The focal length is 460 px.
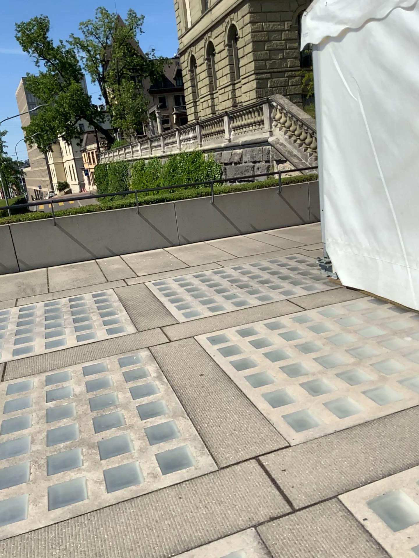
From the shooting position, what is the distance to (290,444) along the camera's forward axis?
92.4 inches

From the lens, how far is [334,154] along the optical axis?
4.72m

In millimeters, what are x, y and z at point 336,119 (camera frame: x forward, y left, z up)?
(4617, -1274, 1529)

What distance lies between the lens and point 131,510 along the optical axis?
78.4 inches

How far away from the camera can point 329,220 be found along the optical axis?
4895 mm

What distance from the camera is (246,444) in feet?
7.84

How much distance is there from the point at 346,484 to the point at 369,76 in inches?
127

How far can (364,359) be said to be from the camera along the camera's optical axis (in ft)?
10.6

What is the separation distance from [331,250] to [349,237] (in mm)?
333

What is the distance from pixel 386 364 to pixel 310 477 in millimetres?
1311

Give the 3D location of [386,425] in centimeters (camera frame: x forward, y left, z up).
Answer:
(244, -94, -80)

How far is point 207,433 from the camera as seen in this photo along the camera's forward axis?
2488 mm

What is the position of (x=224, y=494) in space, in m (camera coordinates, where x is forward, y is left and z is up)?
(2.06, -0.07, -0.99)

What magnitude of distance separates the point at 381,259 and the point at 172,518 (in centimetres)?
304

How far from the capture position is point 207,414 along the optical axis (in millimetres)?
2682

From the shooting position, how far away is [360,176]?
14.0 feet
